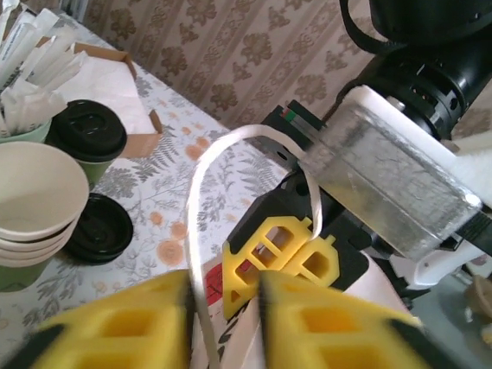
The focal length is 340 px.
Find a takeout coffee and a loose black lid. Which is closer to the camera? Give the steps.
Takeout coffee: pixel (84, 130), depth ≈ 37.4 cm
Loose black lid: pixel (99, 226), depth ≈ 42.2 cm
Compare the depths: 37.4 < 42.2
Closer to the camera: takeout coffee
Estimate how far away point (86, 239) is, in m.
0.399
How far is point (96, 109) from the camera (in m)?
0.401
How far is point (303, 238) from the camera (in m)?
0.148
